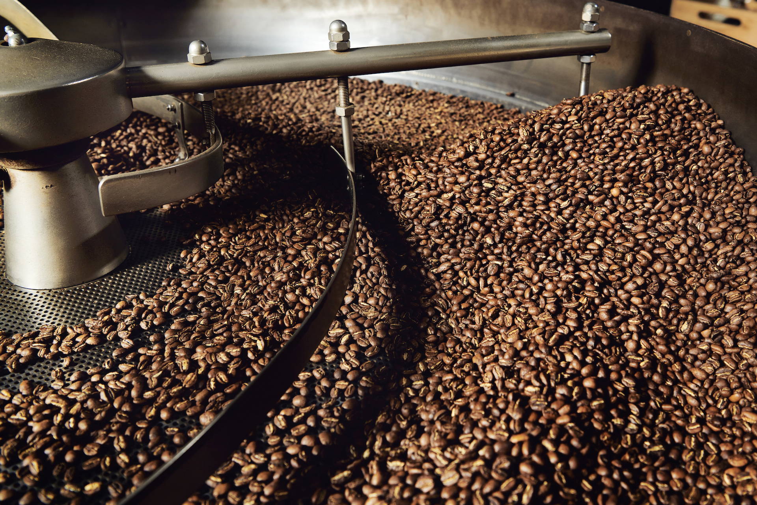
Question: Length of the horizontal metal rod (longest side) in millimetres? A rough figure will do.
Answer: 353 millimeters

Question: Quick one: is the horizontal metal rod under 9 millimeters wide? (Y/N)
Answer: N

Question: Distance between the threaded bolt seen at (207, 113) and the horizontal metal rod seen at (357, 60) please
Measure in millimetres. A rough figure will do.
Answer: 117 millimeters

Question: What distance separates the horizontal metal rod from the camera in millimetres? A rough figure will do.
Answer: 549 millimeters

